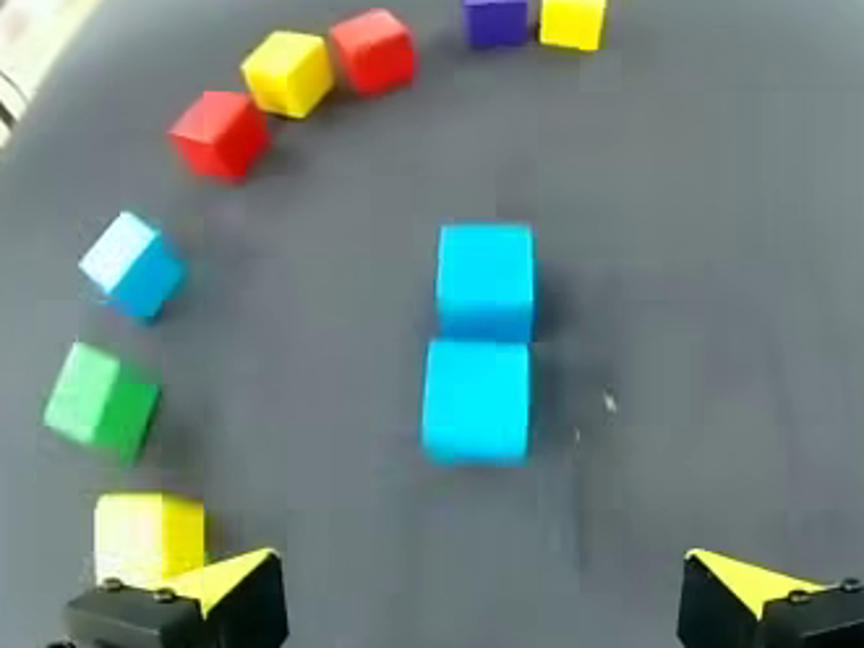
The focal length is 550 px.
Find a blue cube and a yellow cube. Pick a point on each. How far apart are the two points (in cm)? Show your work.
Blue cube: at (476, 390), depth ≈ 16.1 cm
Yellow cube: at (291, 71), depth ≈ 21.3 cm
Offset in the image plane ≈ 16.6 cm
Depth offset = 21.3 − 16.1 = 5.2 cm
Distance = √(offset in the image plane² + depth offset²) = √(16.6² + 5.2²) = 17.4 cm
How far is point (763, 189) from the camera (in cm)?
22.9
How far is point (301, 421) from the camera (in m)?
0.19
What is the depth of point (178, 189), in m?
0.22
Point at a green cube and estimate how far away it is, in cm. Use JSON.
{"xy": [100, 408], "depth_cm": 15.5}
